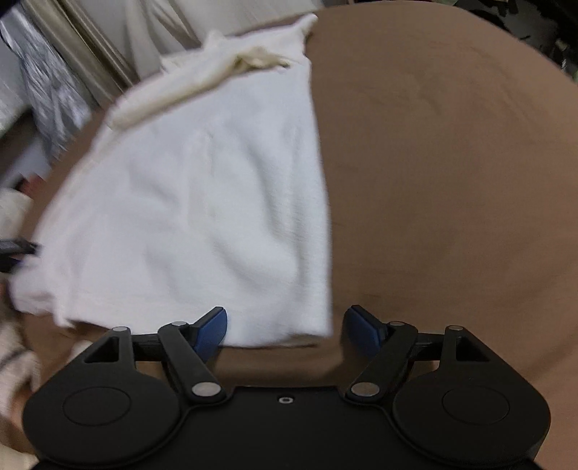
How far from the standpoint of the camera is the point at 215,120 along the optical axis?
11.07 inches

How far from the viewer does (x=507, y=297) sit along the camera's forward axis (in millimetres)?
106

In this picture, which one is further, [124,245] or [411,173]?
[124,245]

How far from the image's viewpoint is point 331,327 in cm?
13.7

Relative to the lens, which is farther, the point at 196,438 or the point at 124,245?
the point at 124,245

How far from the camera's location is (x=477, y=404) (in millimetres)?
42

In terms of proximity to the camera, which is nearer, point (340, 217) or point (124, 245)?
point (340, 217)

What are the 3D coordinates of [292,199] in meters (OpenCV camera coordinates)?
(0.004, -0.033, 0.179)

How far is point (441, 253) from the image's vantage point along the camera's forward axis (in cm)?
13.3

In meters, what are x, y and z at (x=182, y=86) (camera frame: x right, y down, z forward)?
(-0.165, -0.257, 0.352)

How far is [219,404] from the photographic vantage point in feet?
0.173

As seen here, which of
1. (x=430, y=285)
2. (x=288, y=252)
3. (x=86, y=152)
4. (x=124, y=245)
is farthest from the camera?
(x=86, y=152)

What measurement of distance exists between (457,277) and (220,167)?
20.0 centimetres

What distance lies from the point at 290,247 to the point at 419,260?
7.7 cm

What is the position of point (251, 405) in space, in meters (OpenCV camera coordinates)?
(-0.008, 0.035, 0.053)

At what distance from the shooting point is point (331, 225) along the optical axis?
6.60 inches

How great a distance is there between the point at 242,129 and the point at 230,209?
0.338 feet

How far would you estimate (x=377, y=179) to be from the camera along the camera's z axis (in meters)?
0.173

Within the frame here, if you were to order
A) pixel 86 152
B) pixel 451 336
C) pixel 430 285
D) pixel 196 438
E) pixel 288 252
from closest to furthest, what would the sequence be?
pixel 196 438, pixel 451 336, pixel 430 285, pixel 288 252, pixel 86 152

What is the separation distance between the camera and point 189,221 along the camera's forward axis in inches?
8.00

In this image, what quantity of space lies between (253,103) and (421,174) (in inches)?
8.21

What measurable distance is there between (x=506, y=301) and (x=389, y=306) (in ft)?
0.225

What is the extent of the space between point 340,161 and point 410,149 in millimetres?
55
